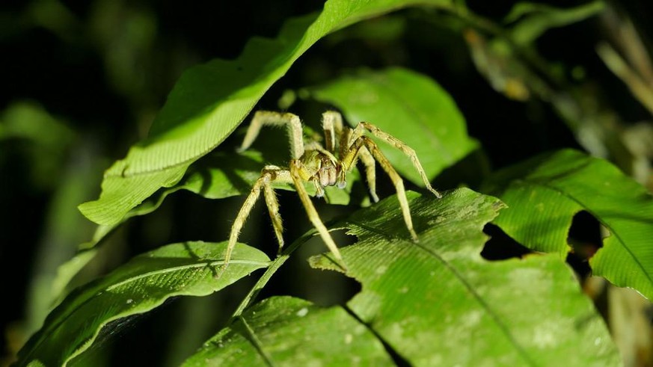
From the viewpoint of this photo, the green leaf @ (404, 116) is 32 cm away.
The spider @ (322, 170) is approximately 6 cm in width.
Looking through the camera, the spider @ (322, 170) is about 30 cm away.
